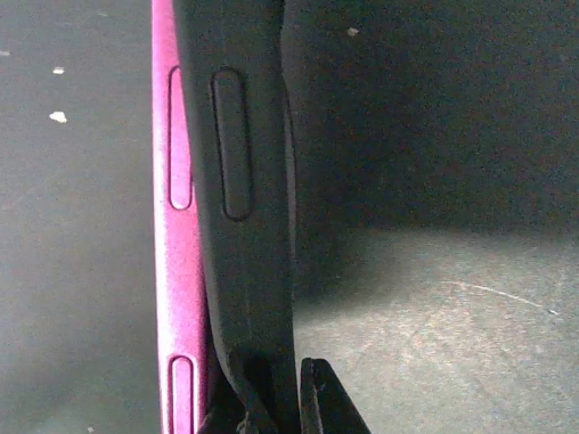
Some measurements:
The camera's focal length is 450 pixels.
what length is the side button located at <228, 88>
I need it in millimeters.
18 millimeters
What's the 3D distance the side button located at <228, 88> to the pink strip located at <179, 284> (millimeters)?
31 millimeters
